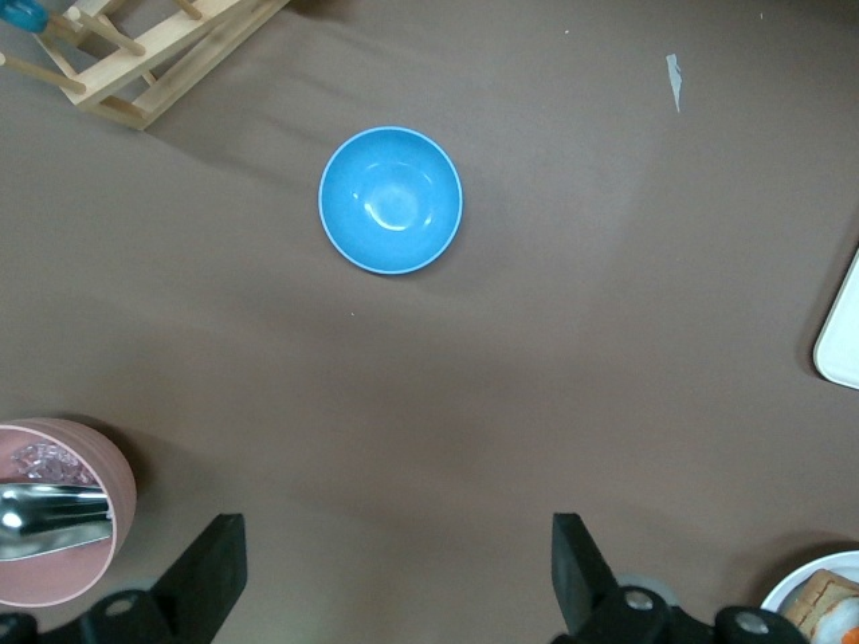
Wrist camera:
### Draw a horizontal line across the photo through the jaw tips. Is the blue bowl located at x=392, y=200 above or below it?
above

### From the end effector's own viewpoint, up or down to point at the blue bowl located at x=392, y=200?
up

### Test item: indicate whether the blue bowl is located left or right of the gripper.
left

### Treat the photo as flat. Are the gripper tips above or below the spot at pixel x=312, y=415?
below

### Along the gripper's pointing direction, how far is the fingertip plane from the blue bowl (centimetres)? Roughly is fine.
roughly 37 cm

